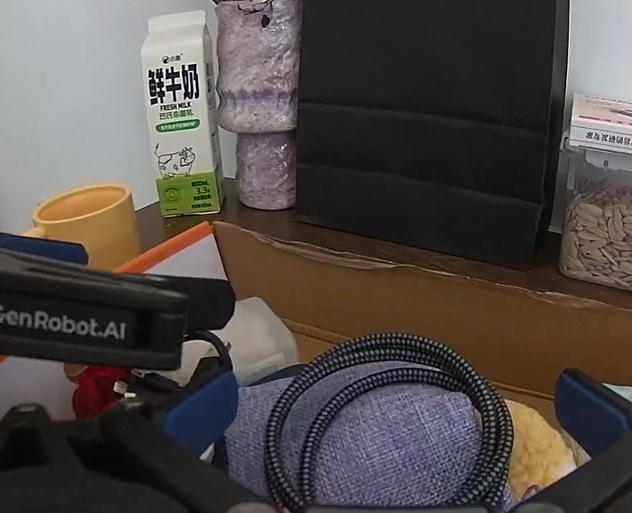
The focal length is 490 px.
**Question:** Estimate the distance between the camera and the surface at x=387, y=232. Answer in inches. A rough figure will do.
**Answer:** 19 in

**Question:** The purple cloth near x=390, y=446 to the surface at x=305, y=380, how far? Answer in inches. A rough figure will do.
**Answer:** 2 in

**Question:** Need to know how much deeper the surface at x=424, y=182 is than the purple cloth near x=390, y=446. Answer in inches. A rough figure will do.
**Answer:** 11 in

